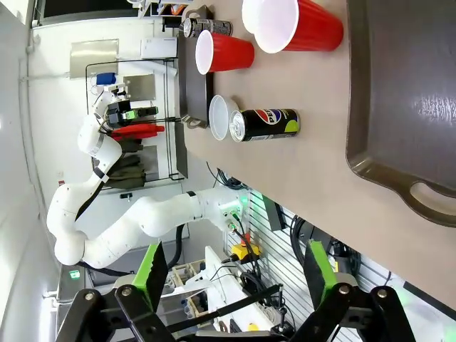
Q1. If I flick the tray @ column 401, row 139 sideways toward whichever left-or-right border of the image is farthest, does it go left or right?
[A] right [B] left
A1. B

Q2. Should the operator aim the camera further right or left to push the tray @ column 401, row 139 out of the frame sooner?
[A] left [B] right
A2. A

